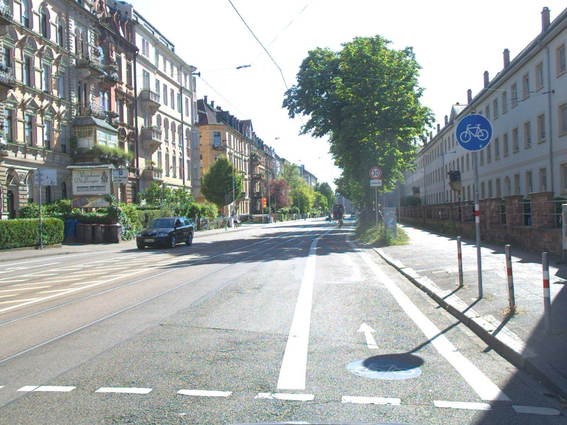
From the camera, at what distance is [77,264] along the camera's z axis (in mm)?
19731

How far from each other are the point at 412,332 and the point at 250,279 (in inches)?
246

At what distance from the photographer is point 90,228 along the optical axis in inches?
1361

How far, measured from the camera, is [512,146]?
3997 cm

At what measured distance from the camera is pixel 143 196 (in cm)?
4987

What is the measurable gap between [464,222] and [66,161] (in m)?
29.1

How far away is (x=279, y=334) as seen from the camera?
747 cm

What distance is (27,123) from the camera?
1469 inches

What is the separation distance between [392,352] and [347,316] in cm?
210

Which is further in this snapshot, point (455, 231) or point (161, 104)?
point (161, 104)

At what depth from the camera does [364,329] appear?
7.65 metres

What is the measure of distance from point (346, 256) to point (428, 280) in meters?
6.65

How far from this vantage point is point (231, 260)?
19.4m

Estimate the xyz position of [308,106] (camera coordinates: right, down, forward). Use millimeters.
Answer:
(1747, -7078, 39883)

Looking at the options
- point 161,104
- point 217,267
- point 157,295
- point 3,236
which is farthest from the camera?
point 161,104

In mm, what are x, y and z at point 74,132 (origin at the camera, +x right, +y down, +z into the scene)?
(-15584, -5691, 43188)

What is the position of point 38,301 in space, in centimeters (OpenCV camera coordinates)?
(-466, 162, 1102)

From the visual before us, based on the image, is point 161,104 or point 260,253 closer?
point 260,253

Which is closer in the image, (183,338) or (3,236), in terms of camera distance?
(183,338)

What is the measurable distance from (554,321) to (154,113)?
56695 mm

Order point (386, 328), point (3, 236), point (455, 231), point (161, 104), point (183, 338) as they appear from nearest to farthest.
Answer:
1. point (183, 338)
2. point (386, 328)
3. point (3, 236)
4. point (455, 231)
5. point (161, 104)

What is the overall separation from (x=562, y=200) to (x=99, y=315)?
38.3 feet

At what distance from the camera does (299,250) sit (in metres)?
22.8
